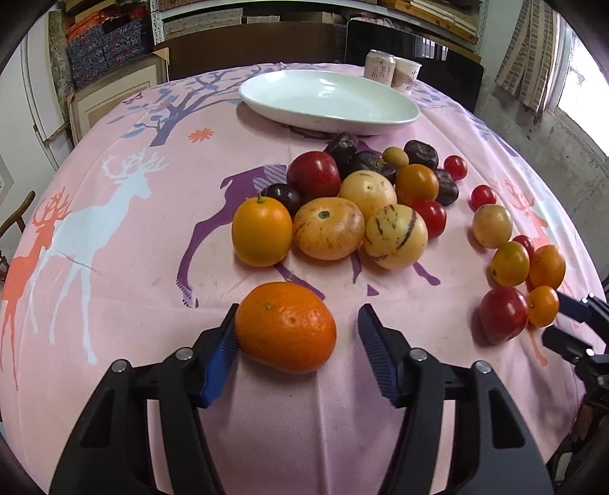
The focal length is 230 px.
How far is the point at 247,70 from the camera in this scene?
0.425 metres

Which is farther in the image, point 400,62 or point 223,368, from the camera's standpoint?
point 400,62

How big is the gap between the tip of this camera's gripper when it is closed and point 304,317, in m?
0.043

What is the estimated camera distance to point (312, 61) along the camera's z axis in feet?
2.910

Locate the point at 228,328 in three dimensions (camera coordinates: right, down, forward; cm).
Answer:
(-3.1, 3.3, 9.4)

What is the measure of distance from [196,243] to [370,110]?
306 mm

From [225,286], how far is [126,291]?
0.238 feet

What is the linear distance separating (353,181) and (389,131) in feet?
0.431

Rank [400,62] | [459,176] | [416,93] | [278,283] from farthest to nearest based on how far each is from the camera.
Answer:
[416,93] → [400,62] → [459,176] → [278,283]

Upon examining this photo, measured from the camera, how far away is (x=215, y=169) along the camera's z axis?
200 mm

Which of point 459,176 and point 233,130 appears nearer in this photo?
point 459,176

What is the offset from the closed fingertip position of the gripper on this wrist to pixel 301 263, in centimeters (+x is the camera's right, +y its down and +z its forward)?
(0.1, -2.7, 1.8)

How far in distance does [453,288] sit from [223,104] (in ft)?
1.222

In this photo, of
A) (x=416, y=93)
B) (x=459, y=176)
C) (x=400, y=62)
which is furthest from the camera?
(x=416, y=93)

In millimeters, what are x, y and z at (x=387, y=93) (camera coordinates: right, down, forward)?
(146, -264, 310)

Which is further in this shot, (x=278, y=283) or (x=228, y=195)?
(x=228, y=195)

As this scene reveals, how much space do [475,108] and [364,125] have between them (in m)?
1.625

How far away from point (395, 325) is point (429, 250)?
70 mm

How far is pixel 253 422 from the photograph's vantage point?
92 mm

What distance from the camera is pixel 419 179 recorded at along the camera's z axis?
0.534ft

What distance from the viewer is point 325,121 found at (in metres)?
0.203

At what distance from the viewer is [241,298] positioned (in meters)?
0.132

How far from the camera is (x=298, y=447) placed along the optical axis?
3.35 inches

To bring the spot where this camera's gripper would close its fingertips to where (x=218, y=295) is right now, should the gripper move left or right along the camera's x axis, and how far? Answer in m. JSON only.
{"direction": "left", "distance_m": 0.049}

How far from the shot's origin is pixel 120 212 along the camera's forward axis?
0.164 metres

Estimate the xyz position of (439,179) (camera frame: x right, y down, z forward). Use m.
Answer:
(0.127, -0.066, 0.182)

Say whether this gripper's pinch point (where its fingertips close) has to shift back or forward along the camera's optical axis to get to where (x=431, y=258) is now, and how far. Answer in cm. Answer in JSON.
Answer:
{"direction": "forward", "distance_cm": 2.5}
